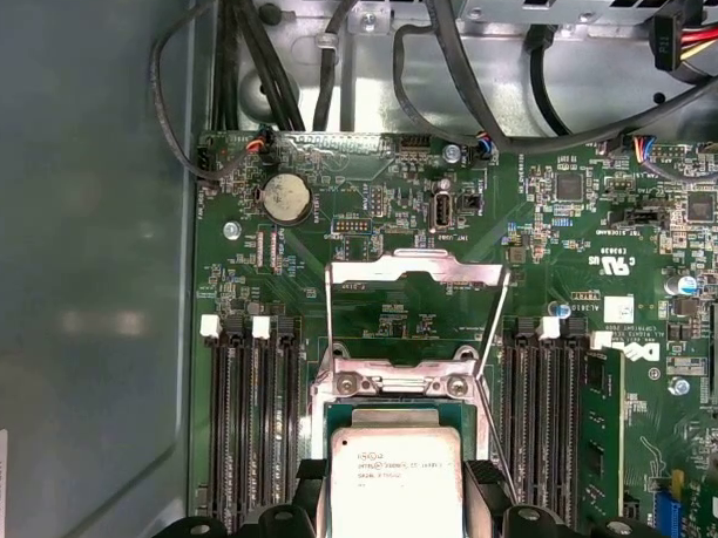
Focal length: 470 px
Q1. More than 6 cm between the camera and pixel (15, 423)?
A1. Yes

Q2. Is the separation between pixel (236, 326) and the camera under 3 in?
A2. No

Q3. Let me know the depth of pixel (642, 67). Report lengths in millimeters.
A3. 220

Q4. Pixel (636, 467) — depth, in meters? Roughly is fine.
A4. 0.20

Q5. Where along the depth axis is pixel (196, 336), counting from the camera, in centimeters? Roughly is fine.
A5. 20

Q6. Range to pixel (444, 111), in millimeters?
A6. 218

